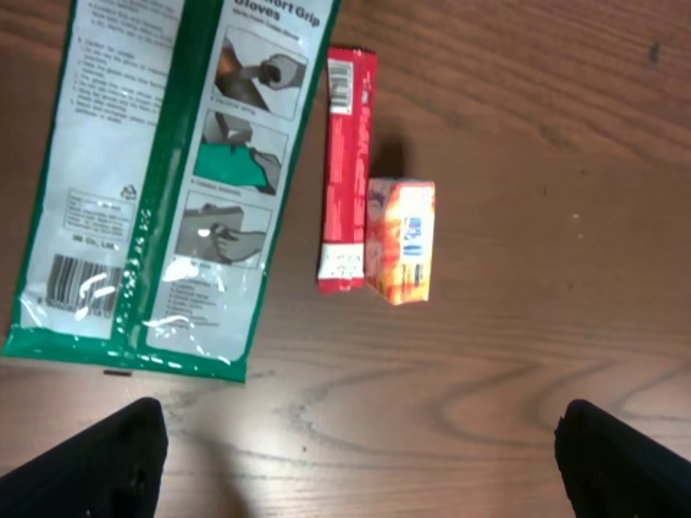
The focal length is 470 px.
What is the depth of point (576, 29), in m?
0.34
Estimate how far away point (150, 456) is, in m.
0.09
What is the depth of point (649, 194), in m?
0.39
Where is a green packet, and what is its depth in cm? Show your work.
Location: (167, 157)
Edge pixels: (46, 153), (285, 201)
Span in pixels = √((285 - 46)² + (201 - 153)²) = 244 px
Physical span ≈ 13.2 cm
Distance = focal length × physical span / span in pixels = 470 × 13.2 / 244 = 25.4 cm
